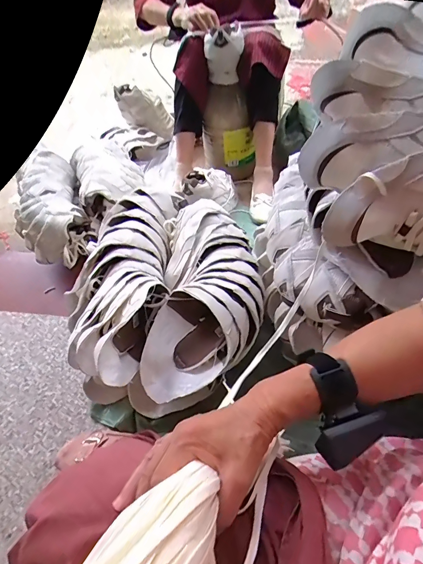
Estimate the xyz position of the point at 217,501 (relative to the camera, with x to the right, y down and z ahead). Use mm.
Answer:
(4, 177, 271)

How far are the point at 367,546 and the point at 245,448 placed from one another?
0.121m

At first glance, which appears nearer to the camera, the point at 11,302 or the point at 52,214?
the point at 52,214

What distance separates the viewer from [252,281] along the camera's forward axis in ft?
2.200

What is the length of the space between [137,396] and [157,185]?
0.852 meters

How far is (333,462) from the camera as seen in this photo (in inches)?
11.87

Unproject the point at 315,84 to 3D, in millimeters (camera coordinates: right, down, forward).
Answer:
(131, -249, 423)

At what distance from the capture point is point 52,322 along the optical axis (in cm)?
94.1

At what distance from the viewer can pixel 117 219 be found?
76.2 cm

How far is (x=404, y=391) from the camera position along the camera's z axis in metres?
0.328

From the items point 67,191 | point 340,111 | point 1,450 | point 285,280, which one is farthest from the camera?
point 67,191

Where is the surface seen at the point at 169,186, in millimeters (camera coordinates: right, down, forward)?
(-158, -364, 1277)

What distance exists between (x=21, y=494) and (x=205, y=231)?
2.246 ft

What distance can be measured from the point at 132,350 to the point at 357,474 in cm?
44.5

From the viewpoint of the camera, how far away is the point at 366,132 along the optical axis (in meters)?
0.397

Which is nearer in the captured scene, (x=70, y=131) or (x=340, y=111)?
(x=340, y=111)

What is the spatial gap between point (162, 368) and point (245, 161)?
0.844 m

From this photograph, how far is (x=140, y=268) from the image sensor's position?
68.8 cm

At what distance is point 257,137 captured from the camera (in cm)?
115.6

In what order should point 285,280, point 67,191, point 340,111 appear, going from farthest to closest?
point 67,191 > point 285,280 > point 340,111

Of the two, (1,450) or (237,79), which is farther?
(237,79)

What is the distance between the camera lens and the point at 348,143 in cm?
40.8

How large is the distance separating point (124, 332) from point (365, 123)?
52.5cm
